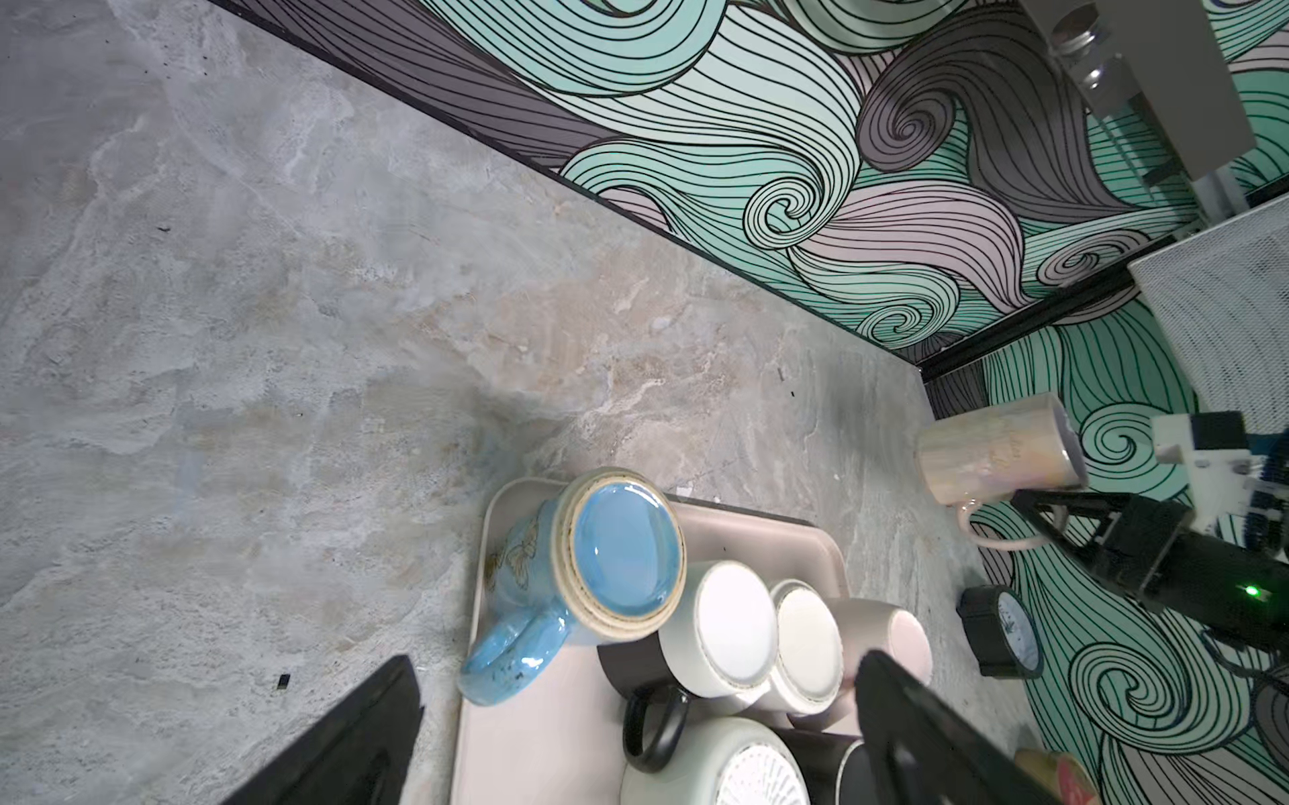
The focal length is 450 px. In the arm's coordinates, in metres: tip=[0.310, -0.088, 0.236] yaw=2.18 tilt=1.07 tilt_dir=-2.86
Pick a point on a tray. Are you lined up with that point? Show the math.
Tray: pixel (539, 747)
Going straight down, the gripper lands at: (453, 685)
Offset right in the picture ≈ 0.068 m
Offset up in the picture ≈ -0.032 m
Picture right, in the arm's axes = (cos(yaw), sin(yaw)) = (cos(2.18), sin(2.18)) = (-0.572, 0.820)
Picture up, in the arm's axes = (-sin(yaw), cos(yaw)) = (-0.820, -0.572)
Move = offset right × picture right + offset up × picture up = 0.068 × (-0.572, 0.820) + (-0.032) × (-0.820, -0.572) = (-0.013, 0.074) m
New position = tip + move = (0.310, -0.088) + (-0.013, 0.074) = (0.297, -0.014) m
Distance to move = √((-0.013)² + 0.074²) = 0.075 m
Lined up (within 0.02 m)? 0.075 ≥ 0.02, so no
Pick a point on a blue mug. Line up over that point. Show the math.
Blue mug: pixel (584, 571)
Going straight down, the gripper lands at: (453, 685)
Offset right in the picture ≈ 0.040 m
Offset up in the picture ≈ 0.045 m
Picture right, in the arm's axes = (cos(yaw), sin(yaw)) = (cos(2.18), sin(2.18)) = (-0.572, 0.820)
Picture up, in the arm's axes = (-sin(yaw), cos(yaw)) = (-0.820, -0.572)
Move = offset right × picture right + offset up × picture up = 0.040 × (-0.572, 0.820) + 0.045 × (-0.820, -0.572) = (-0.060, 0.007) m
New position = tip + move = (0.310, -0.088) + (-0.060, 0.007) = (0.250, -0.081) m
Distance to move = √((-0.060)² + 0.007²) = 0.060 m
Lined up to begin with (within 0.02 m)? 0.060 ≥ 0.02, so no
